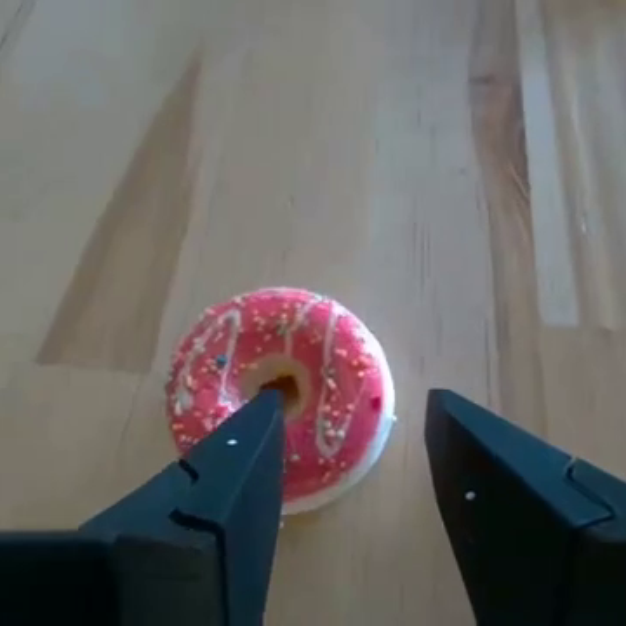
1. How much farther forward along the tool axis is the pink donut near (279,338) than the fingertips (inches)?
Approximately 0.5 inches
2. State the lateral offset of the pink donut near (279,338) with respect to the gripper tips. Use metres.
Left by 0.017 metres
